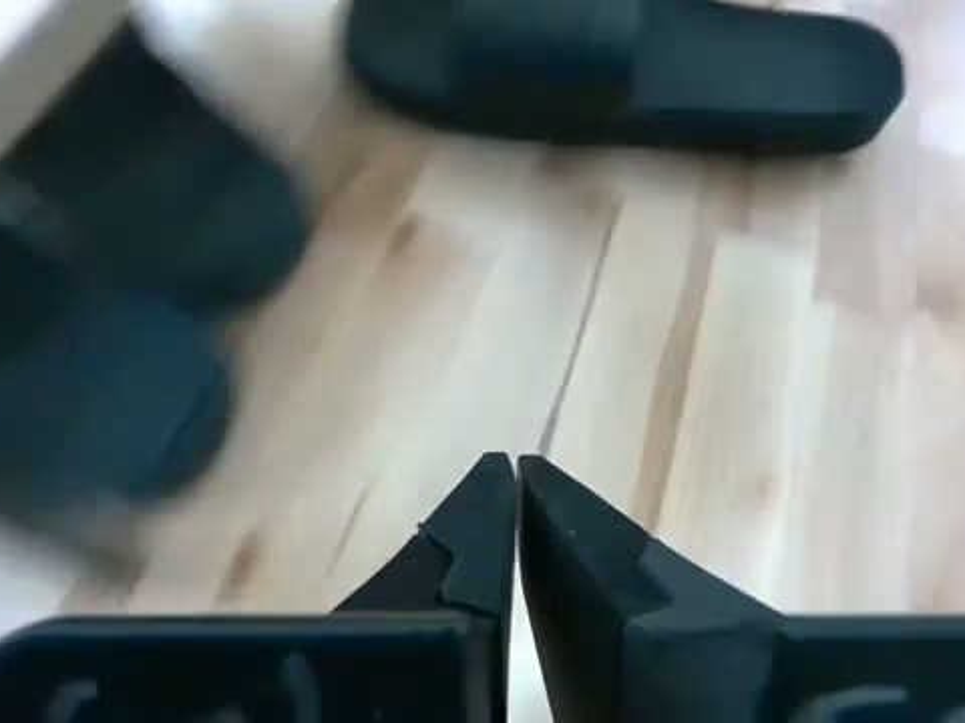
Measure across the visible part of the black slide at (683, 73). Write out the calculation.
True span ≈ 24.9 cm
Endpoints: (349, 57), (903, 85)
Span in the image = sqrt((903 - 349)^2 + (85 - 57)^2) = 555 px
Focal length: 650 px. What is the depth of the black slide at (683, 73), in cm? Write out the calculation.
Depth = focal length * true span / span in the image = 650 * 24.9 / 555 = 29.2 cm
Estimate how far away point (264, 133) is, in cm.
29.0
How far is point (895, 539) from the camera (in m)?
0.23
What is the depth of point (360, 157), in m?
0.29
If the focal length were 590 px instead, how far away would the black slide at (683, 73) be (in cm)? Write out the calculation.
Depth = focal length * true span / span in the image = 590 * 24.9 / 555 = 26.5 cm
